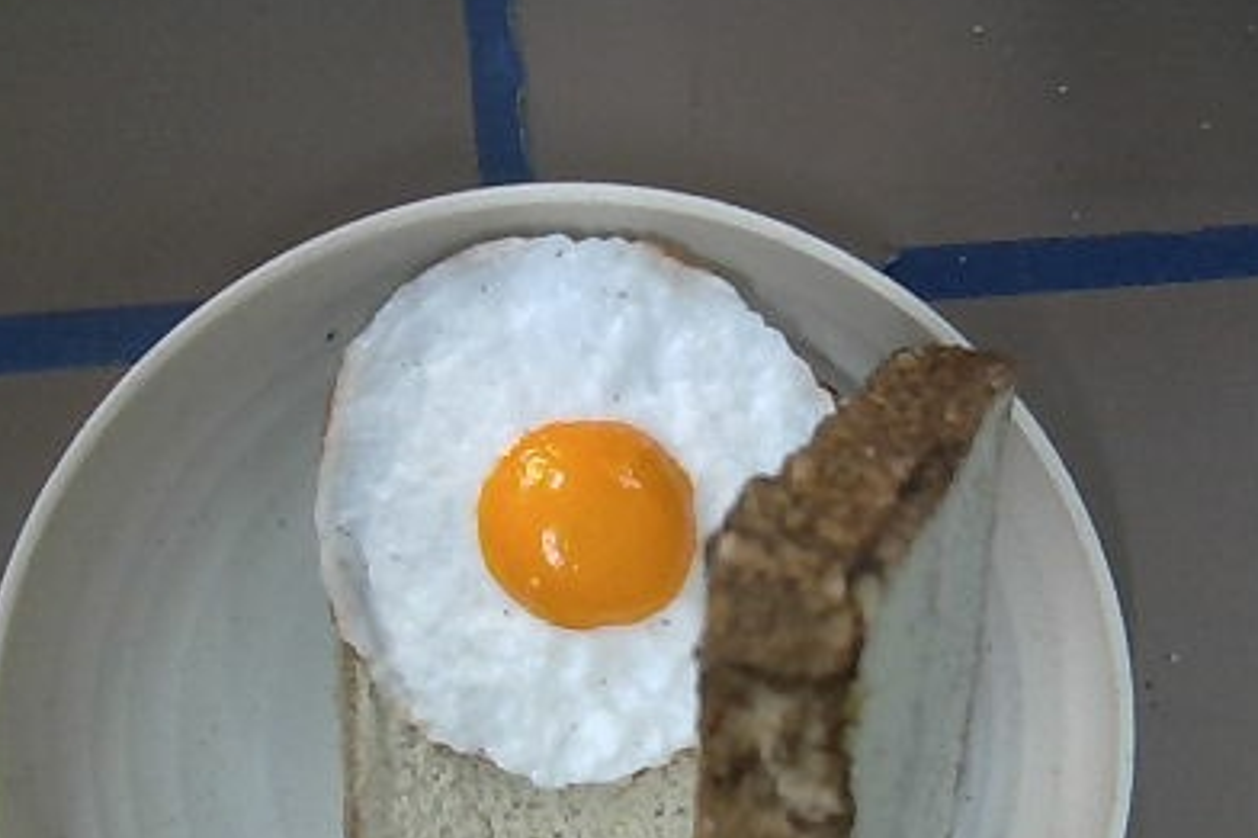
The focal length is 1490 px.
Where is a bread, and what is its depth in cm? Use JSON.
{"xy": [852, 560], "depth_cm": 16.0}
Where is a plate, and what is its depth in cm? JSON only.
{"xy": [158, 736], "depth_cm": 26.4}
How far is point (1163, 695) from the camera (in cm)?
29.8
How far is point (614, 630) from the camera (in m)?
0.250
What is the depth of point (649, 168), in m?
0.268
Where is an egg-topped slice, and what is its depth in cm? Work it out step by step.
Location: (560, 406)
Edge pixels: (438, 739), (644, 244)
Apparent span = √((644 - 438)² + (739 - 244)²) = 536 px
True span ≈ 9.0 cm
Depth = focal length × true span / apparent span = 1490 × 9.0 / 536 = 25.0 cm
